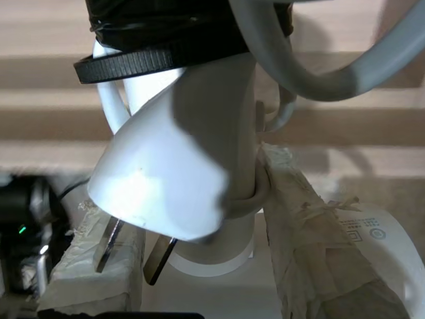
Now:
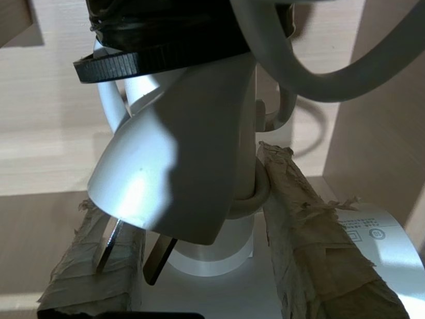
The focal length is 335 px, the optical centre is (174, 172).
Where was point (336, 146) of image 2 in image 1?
[381, 7]
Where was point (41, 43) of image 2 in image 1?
out of view
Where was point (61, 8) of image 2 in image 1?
out of view
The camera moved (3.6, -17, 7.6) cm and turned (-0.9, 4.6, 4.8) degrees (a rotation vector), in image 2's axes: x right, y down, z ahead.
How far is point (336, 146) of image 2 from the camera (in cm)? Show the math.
In image 1: (381, 7)
Lens distortion: small
Corrected for the turn = (381, 7) rotated by (0.9, -4.6, -4.8) degrees = (333, -7)
Parallax in y = -7 - 146 = -153 px
Pixels from centre = -7 - 172 = -179 px
Depth = (focal length * move down - pixels from centre * move ahead) / parallax = (335 * (-17) - (-179) * 7.6) / (-153) = (-5695 - (-1360.4)) / (-153) = -4334.6 / (-153) = 28.3 cm
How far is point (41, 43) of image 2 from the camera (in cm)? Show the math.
In image 1: out of view, so can't triangulate
Estimated depth ~ 23.7 cm
